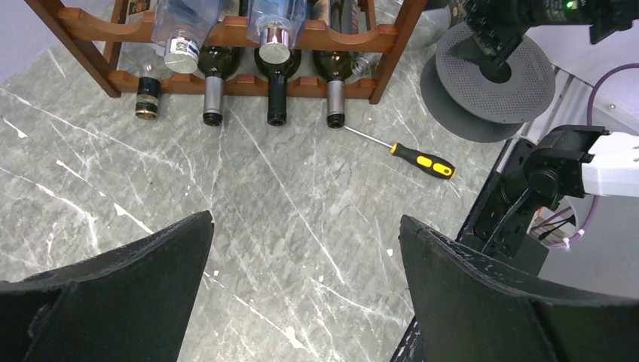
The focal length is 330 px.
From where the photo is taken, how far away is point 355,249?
0.467 m

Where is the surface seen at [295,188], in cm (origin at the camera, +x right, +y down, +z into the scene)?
(-3.5, 0.8, 48.9)

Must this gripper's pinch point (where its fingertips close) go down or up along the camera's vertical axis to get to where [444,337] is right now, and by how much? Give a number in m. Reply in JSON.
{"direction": "down", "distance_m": 0.029}

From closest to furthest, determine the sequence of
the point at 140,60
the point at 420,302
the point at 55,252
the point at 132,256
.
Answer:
the point at 132,256 → the point at 420,302 → the point at 55,252 → the point at 140,60

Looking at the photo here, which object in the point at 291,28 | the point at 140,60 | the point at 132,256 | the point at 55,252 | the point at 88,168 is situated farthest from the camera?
the point at 140,60

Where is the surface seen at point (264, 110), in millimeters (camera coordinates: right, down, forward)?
(-88, -117, 526)

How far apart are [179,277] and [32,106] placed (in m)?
0.559

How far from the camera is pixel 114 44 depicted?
1.579 ft

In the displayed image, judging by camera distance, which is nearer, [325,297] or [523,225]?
[325,297]

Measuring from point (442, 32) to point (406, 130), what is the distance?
7.24 inches

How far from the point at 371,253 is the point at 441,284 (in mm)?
378

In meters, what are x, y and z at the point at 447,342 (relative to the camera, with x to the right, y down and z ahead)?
(0.038, 0.046, 0.094)

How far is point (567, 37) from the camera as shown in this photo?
568 millimetres

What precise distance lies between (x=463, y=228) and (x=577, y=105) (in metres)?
0.345

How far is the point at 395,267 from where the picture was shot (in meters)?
0.465

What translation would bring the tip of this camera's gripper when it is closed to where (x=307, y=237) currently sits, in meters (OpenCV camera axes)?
(-0.011, 0.060, 0.317)

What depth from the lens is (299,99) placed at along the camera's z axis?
0.540m

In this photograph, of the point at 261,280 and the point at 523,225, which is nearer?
the point at 261,280

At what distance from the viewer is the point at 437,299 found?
102mm

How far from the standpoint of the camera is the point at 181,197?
46.8 cm

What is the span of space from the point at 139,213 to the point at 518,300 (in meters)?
0.489

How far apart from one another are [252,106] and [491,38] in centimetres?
34.8

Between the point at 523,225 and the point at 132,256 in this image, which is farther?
the point at 523,225

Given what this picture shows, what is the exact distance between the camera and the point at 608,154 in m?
0.351

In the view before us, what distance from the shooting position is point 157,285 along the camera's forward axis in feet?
0.324

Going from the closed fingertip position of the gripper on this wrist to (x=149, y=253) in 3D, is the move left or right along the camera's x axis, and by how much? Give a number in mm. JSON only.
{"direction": "left", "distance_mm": 43}

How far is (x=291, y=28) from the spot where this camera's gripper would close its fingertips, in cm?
29.7
